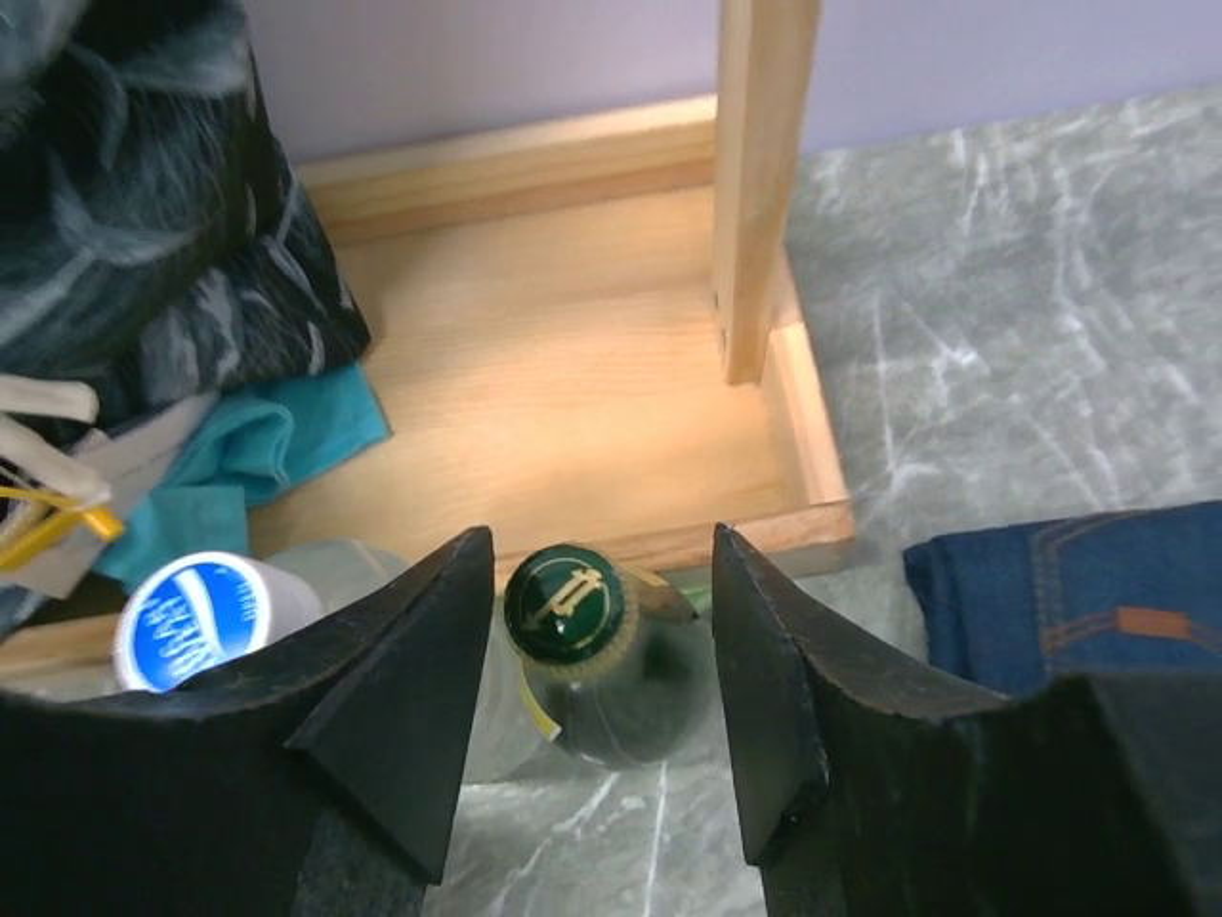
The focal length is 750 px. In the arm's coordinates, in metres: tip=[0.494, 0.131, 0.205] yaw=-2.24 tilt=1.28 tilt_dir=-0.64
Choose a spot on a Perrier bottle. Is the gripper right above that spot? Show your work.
Perrier bottle: at (613, 644)
Where the gripper would land: (603, 557)
Error right in the picture ~ 0.002 m
Error up in the picture ~ -0.017 m
Picture right, in the arm's axes = (cos(yaw), sin(yaw)) = (cos(-2.24), sin(-2.24)) = (-0.620, -0.784)
Picture up, in the arm's axes = (-sin(yaw), cos(yaw)) = (0.784, -0.620)
Move = error right * picture right + error up * picture up = 0.002 * (-0.620, -0.784) + (-0.017) * (0.784, -0.620) = (-0.015, 0.009) m
Goal = tip + move = (0.494, 0.131) + (-0.015, 0.009) = (0.479, 0.140) m
Length of the move = sqrt((-0.015)**2 + 0.009**2) = 0.017 m
Lined up (within 0.02 m)? 0.017 < 0.02, so yes
